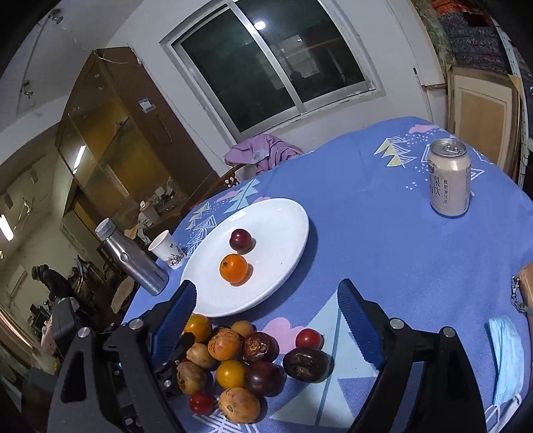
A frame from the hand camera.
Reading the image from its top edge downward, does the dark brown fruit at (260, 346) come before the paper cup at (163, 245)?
No.
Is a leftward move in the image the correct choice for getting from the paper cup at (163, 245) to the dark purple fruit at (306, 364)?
No.
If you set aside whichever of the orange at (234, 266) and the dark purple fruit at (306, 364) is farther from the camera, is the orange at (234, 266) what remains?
No.
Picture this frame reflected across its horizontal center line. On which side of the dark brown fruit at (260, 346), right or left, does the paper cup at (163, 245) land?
Left.
